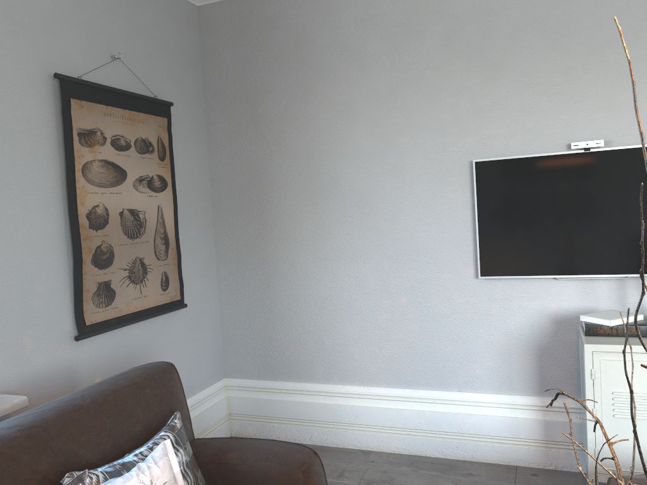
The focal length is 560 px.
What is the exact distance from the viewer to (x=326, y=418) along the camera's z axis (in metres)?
3.24

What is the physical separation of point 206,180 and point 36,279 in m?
1.35

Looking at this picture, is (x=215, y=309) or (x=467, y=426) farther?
(x=215, y=309)

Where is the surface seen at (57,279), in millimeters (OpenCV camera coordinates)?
(-1117, 171, 2356)

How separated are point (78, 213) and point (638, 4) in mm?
2686

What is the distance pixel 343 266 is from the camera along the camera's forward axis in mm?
3182

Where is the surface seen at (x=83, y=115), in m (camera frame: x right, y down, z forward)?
(-1.05, -0.54, 2.47)

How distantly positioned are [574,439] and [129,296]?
2288 mm

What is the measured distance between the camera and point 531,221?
9.07 feet

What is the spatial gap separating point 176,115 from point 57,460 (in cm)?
208

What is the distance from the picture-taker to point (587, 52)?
2.66m

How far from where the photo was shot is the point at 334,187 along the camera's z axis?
317 centimetres

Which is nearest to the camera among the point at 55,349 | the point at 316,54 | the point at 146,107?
the point at 55,349

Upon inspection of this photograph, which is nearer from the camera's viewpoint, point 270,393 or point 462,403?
point 462,403

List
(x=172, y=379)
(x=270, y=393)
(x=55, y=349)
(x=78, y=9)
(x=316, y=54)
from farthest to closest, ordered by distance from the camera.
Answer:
1. (x=270, y=393)
2. (x=316, y=54)
3. (x=78, y=9)
4. (x=55, y=349)
5. (x=172, y=379)

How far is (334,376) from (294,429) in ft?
1.36

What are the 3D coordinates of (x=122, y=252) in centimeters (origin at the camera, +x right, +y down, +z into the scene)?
(-96, 6, 266)

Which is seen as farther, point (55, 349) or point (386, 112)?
point (386, 112)

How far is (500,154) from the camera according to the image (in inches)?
111

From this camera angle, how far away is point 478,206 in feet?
9.35

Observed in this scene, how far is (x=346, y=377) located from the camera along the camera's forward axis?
3.22 meters

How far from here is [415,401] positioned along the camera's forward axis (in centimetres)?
306

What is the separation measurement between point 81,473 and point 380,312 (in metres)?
1.95
